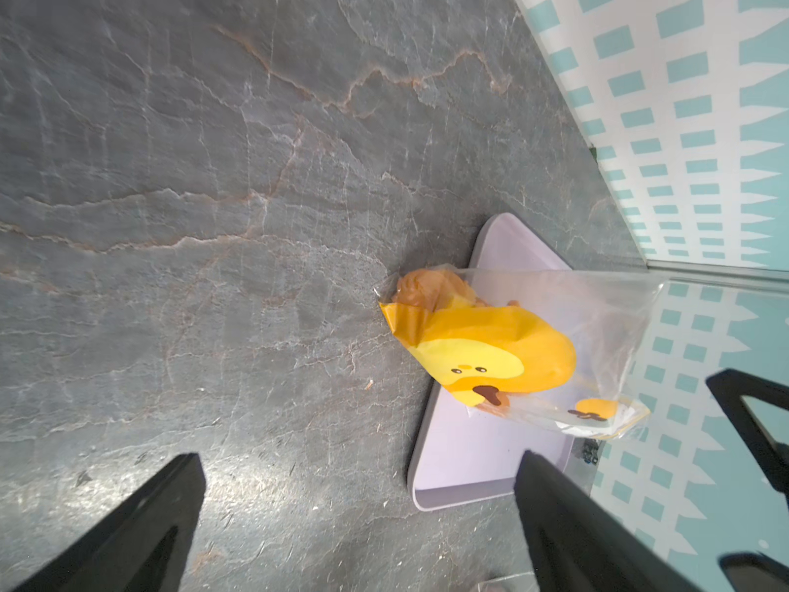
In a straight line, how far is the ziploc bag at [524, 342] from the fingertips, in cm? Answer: around 13.3 centimetres
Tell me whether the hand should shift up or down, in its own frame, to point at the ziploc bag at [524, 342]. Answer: down
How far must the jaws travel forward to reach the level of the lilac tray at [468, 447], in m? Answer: around 0.180 metres
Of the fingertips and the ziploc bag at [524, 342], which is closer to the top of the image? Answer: the ziploc bag at [524, 342]
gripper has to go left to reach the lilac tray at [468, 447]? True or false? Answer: false
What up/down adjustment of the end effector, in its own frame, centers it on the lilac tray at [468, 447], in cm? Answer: down 21.3 centimetres
